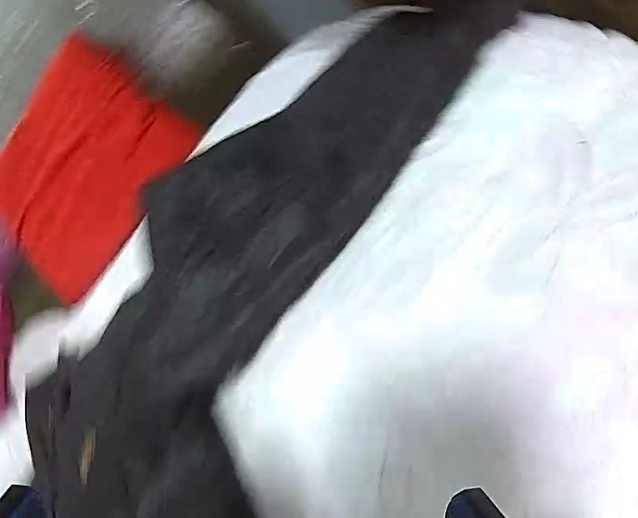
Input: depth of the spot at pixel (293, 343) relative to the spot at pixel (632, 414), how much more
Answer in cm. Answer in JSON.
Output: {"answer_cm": 14}
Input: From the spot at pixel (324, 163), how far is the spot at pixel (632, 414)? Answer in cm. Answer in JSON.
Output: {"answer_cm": 26}
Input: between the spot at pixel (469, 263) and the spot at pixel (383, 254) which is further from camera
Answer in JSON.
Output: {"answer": "spot at pixel (383, 254)"}
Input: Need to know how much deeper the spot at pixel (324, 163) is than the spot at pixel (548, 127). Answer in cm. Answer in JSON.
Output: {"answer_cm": 10}
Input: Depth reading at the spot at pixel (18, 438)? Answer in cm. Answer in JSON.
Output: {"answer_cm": 59}
